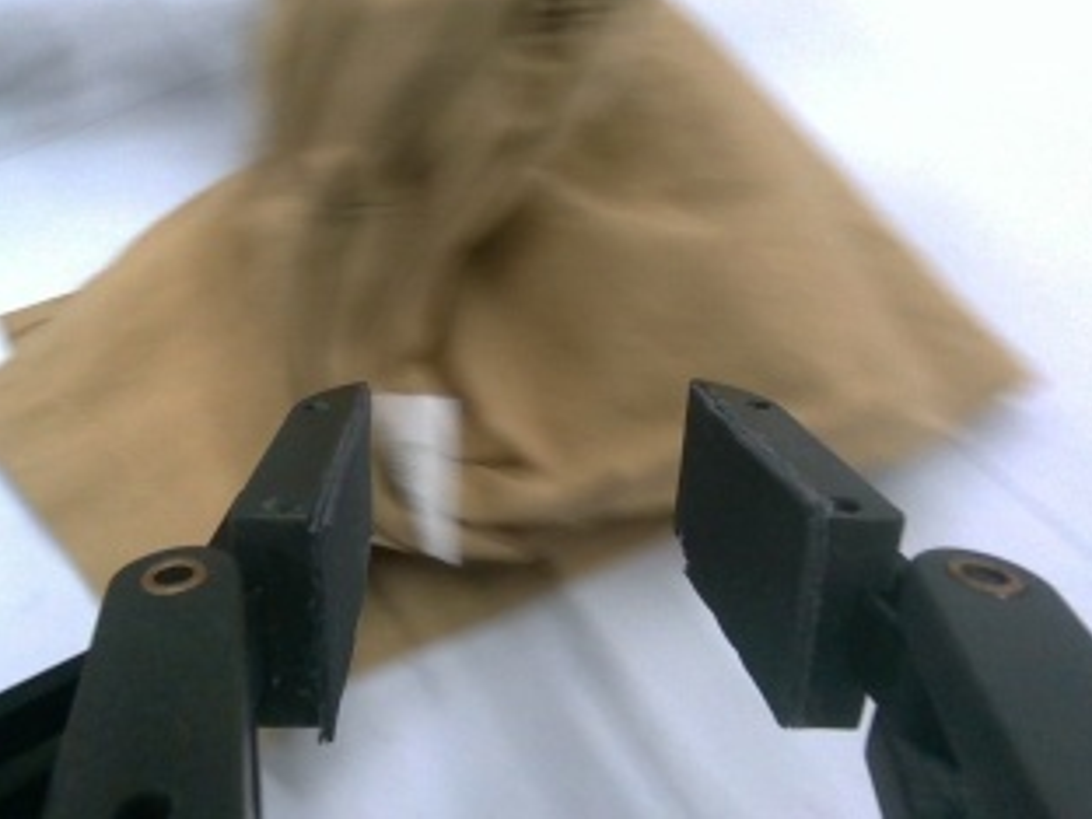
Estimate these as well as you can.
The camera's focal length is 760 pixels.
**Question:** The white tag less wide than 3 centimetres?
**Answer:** yes

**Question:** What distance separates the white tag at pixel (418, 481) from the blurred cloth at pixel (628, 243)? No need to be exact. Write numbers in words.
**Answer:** seven centimetres

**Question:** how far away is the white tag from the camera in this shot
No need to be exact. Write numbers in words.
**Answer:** fourteen centimetres

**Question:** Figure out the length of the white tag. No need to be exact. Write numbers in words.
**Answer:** three centimetres

